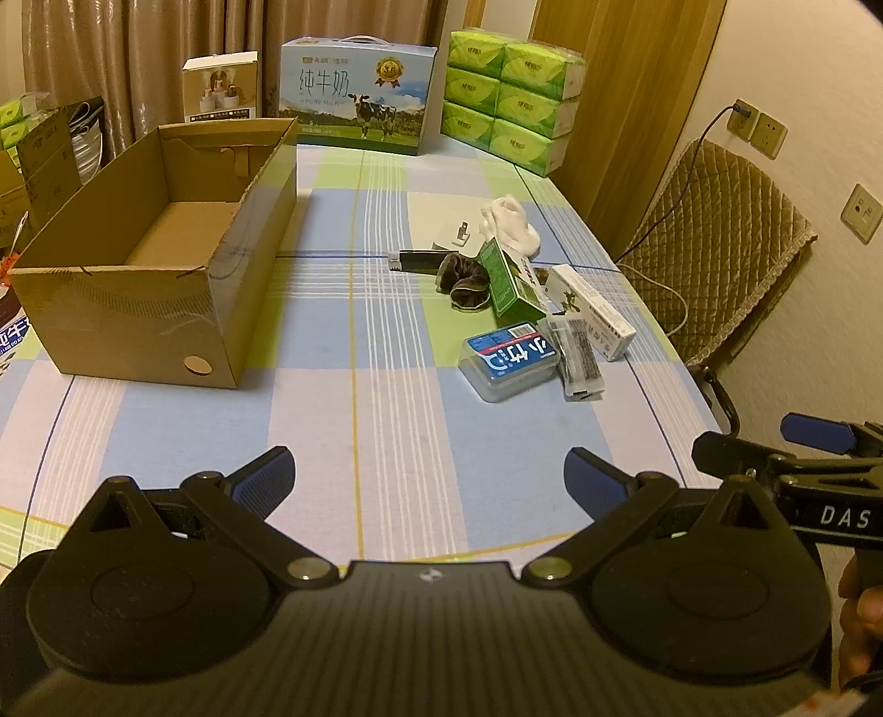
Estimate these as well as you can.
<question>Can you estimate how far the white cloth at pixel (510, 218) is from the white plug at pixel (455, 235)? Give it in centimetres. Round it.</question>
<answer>Approx. 9 cm.</answer>
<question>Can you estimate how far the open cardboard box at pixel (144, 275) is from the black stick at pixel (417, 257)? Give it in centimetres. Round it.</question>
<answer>Approx. 31 cm.</answer>
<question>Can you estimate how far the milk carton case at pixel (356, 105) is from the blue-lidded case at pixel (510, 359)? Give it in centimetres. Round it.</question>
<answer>Approx. 56 cm.</answer>
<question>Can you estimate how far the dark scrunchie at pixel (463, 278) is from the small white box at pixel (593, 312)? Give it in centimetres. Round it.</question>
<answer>Approx. 15 cm.</answer>
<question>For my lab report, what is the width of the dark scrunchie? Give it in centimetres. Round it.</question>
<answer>Approx. 6 cm.</answer>
